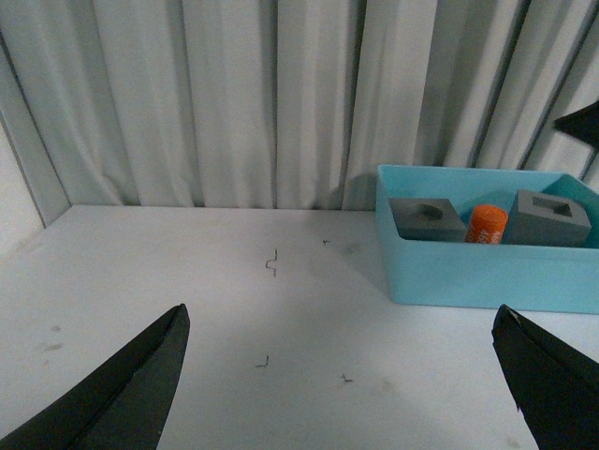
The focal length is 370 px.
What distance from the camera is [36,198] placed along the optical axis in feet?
2.017

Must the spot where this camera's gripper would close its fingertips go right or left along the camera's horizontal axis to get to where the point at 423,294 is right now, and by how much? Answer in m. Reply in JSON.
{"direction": "right", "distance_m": 0.147}

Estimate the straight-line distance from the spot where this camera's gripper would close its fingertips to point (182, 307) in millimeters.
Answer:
40

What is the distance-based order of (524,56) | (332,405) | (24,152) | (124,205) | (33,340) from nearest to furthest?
(332,405)
(33,340)
(524,56)
(24,152)
(124,205)

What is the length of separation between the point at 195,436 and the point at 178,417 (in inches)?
1.07

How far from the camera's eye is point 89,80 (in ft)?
1.870

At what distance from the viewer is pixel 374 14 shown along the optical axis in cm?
49.6

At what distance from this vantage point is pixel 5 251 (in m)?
0.563

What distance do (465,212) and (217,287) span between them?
0.437 metres

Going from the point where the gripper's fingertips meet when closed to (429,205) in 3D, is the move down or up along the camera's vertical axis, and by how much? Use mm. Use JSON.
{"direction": "up", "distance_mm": 57}

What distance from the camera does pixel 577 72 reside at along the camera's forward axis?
0.545 metres

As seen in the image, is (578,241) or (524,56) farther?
(524,56)

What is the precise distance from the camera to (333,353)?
0.416 m

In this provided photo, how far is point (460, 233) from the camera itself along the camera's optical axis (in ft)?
1.578

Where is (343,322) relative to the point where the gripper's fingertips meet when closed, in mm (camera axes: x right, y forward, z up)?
(45, 355, -91)

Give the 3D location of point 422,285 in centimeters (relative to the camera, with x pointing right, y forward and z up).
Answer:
(15.1, 45.9, -6.7)

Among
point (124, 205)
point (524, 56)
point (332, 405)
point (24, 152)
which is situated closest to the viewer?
point (332, 405)

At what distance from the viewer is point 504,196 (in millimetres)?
627

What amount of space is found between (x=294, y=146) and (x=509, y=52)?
1.149 feet

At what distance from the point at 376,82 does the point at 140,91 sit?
35.5 cm

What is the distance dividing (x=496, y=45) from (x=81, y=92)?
2.048ft

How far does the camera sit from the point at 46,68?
544mm

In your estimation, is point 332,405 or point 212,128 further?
point 212,128

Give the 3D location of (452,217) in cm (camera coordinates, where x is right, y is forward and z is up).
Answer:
(20.5, 50.0, 1.9)

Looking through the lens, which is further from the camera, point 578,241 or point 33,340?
point 578,241

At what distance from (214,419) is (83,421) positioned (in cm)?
32.4

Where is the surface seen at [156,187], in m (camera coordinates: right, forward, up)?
(-0.257, 0.671, 0.079)
